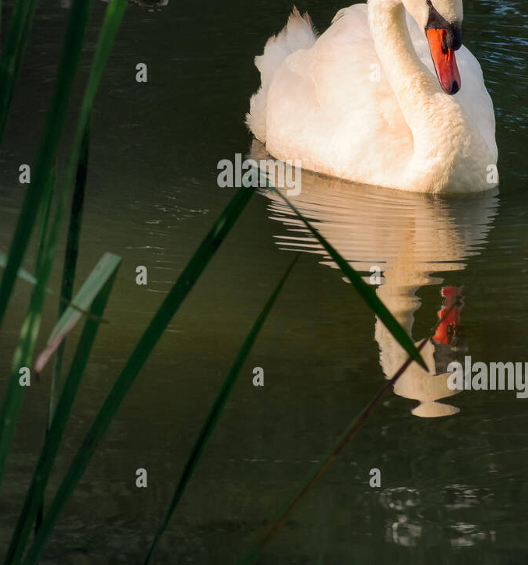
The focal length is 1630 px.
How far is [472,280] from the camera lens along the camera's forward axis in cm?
573

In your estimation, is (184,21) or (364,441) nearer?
(364,441)

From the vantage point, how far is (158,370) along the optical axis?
5153 millimetres

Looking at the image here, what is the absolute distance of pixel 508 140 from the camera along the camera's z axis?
23.5ft

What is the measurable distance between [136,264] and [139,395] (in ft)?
3.19

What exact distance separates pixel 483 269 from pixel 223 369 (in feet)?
3.91

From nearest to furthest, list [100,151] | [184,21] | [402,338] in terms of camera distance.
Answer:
[402,338] < [100,151] < [184,21]

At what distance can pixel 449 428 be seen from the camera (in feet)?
15.6

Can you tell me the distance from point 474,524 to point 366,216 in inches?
93.0

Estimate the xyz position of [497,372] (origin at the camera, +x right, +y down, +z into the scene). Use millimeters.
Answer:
(722, 279, 5078)

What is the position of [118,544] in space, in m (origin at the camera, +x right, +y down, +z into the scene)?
(-0.37, 0.66, 4.16)

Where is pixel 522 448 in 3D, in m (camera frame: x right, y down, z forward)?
(0.73, 0.47, 4.62)

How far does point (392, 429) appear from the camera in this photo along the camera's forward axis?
15.6 ft

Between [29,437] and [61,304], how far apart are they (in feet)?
8.16

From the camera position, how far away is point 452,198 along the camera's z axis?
259 inches

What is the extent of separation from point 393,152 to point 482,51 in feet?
5.52

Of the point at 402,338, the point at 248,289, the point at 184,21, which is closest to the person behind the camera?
the point at 402,338

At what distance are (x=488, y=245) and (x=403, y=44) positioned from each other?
1224mm

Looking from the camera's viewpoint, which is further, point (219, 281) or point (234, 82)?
point (234, 82)

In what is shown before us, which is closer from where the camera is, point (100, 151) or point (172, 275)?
point (172, 275)

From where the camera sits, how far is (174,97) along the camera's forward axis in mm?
7590

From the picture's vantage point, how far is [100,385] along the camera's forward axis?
4982 mm

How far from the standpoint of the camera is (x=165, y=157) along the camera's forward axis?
6.89 metres
